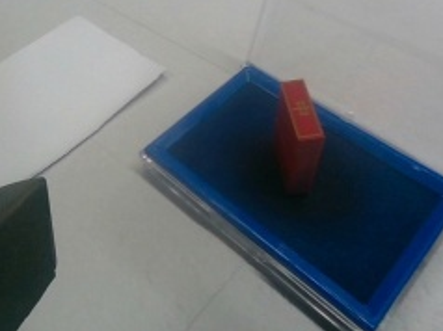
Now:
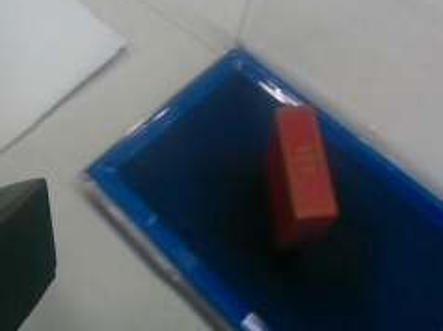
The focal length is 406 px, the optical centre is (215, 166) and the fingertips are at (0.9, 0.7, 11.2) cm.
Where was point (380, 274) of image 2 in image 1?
[365, 205]
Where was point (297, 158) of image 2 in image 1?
[296, 108]
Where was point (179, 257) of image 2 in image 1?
[217, 201]
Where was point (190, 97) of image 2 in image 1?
[216, 99]
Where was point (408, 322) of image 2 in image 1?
[387, 234]
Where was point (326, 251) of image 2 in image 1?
[324, 192]
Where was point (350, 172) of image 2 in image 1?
[337, 140]
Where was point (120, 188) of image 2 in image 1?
[169, 160]
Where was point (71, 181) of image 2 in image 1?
[129, 163]
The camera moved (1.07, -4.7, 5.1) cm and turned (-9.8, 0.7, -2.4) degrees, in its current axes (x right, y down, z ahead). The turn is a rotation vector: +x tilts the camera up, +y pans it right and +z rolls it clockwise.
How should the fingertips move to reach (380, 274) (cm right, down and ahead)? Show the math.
Same point in image 1: (365, 205)
Lens distortion: small
Without the rotation = (365, 205) rotated by (9.8, -0.7, 2.4) degrees = (359, 141)
Parallax in y = 141 − 274 = -133 px
Pixels from centre = 141 − 166 = -25 px
Depth = (focal length × move down − pixels from centre × move ahead) ÷ parallax = (406 × (-4.7) − (-25) × 5.1) ÷ (-133) = (-1908.2 − (-127.5)) ÷ (-133) = -1780.7 ÷ (-133) = 13.4 cm
Right of the camera = (x − centre x) × depth ÷ focal length = (380 − 215) × 13.4 ÷ 406 = 5.4 cm
Down from the camera = (y − centre y) × depth ÷ focal length = (274 − 166) × 13.4 ÷ 406 = 3.6 cm
Offset = (right, down, depth) − fingertips = (5.4, 3.6, 13.4) − (0.9, 0.7, 11.2) = (4.5, 2.9, 2.2) cm
Between the fingers? no
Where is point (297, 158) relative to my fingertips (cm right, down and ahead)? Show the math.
Same point in image 1: (296, 108)
Lens distortion: small
Without the rotation = (296, 108) rotated by (9.8, -0.7, 2.4) degrees = (298, 38)
Parallax in y = 38 − 158 = -120 px
Pixels from centre = 38 − 166 = -128 px
Depth = (focal length × move down − pixels from centre × move ahead) ÷ parallax = (406 × (-4.7) − (-128) × 5.1) ÷ (-120) = (-1908.2 − (-652.8)) ÷ (-120) = -1255.4 ÷ (-120) = 10.5 cm
Right of the camera = (x − centre x) × depth ÷ focal length = (297 − 215) × 10.5 ÷ 406 = 2.1 cm
Down from the camera = (y − centre y) × depth ÷ focal length = (158 − 166) × 10.5 ÷ 406 = -0.2 cm
Offset = (right, down, depth) − fingertips = (2.1, -0.2, 10.5) − (0.9, 0.7, 11.2) = (1.2, -0.9, -0.7) cm
Between the fingers? maybe
